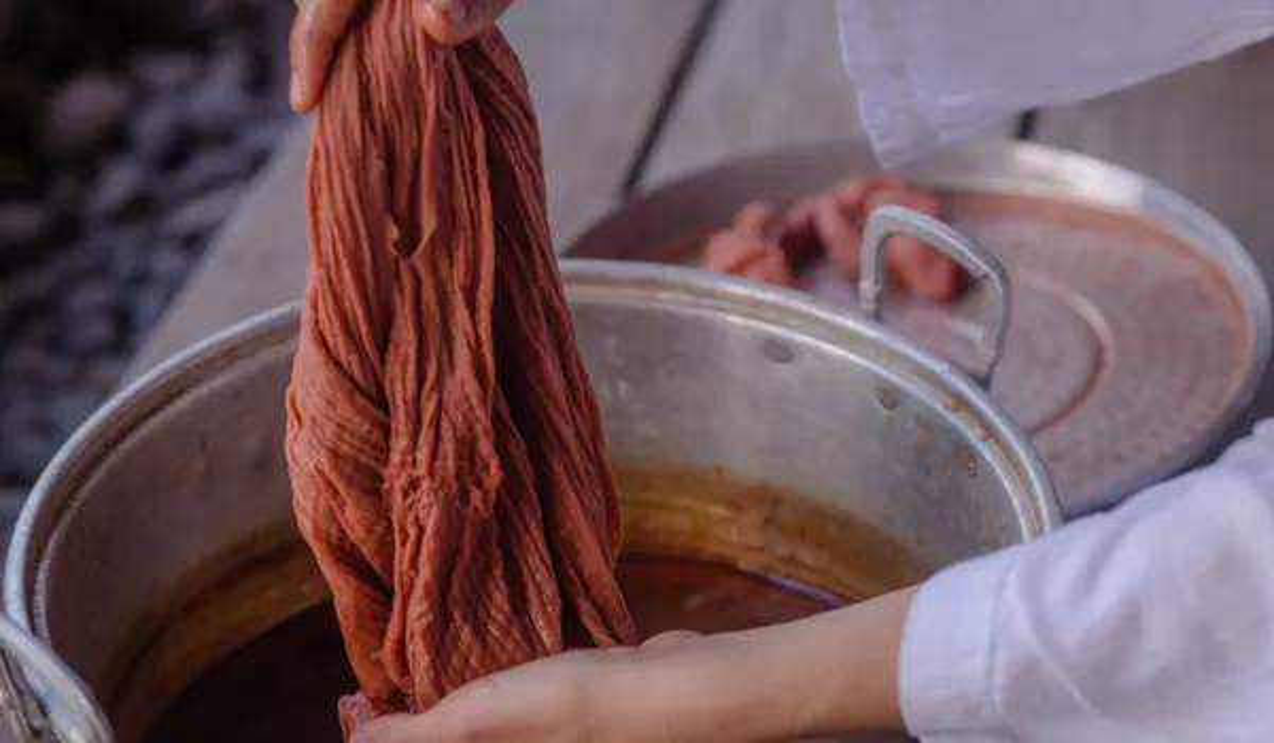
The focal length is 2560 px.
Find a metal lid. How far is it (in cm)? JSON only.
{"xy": [1081, 296], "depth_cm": 149.4}
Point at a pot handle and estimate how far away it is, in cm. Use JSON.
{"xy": [954, 251], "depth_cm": 115.2}
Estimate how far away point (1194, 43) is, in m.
1.435
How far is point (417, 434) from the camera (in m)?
1.041
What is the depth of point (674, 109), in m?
1.739
